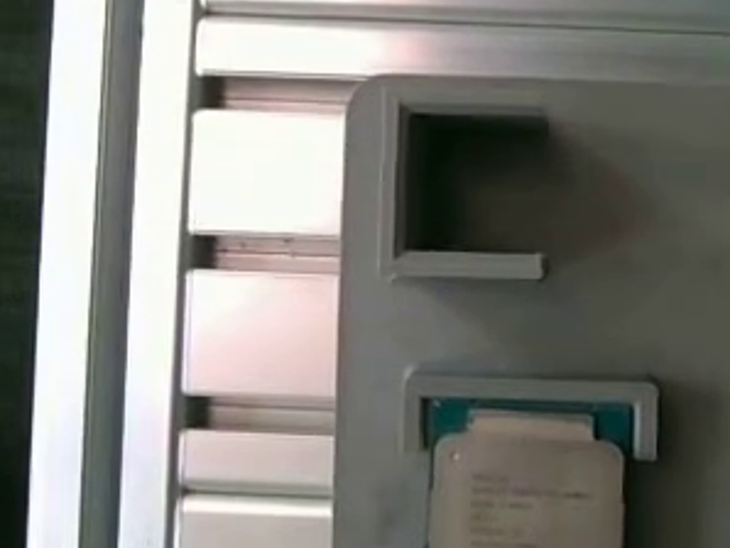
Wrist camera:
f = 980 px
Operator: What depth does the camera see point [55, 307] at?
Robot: 25.5 centimetres
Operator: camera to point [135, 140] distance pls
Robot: 25.3 centimetres
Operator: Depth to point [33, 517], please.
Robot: 25.8 centimetres
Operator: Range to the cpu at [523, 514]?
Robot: 21.7 centimetres
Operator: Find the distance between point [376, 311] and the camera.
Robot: 23.7 centimetres
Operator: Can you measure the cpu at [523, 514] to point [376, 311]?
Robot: 5.8 centimetres
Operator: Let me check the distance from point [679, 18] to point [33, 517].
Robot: 20.3 centimetres
